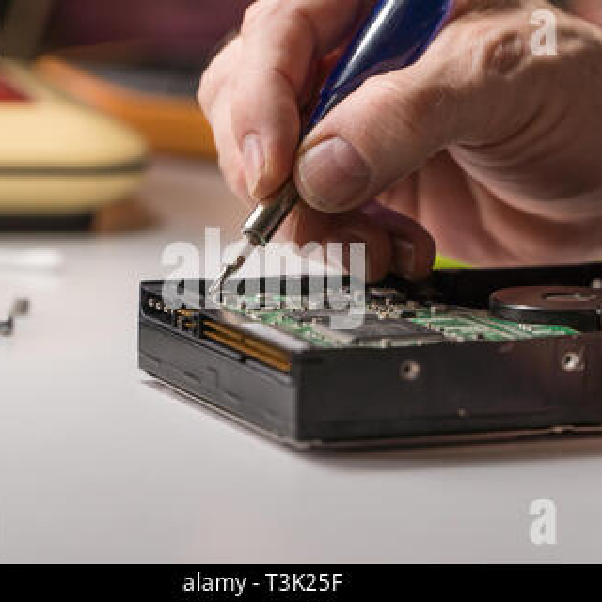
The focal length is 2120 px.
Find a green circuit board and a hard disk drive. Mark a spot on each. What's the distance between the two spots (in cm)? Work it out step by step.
Green circuit board: pixel (386, 322), depth ≈ 59.3 cm
Hard disk drive: pixel (414, 352), depth ≈ 56.4 cm
Difference across the image ≈ 1.0 cm
Depth difference = 59.3 − 56.4 = 2.9 cm
Straight-line distance = √(difference across the image² + depth difference²) = √(1.0² + 2.9²) = 3.1 cm
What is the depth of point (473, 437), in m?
0.592
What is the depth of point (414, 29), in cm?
66.6
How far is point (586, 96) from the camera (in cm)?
72.7
